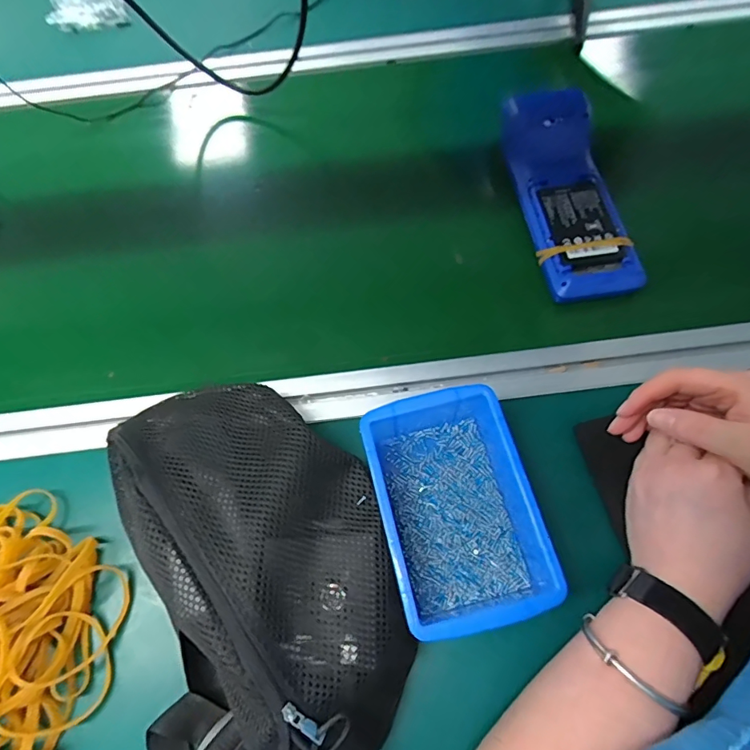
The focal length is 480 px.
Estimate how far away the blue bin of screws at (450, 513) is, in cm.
33.1
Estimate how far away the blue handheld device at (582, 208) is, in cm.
45.8
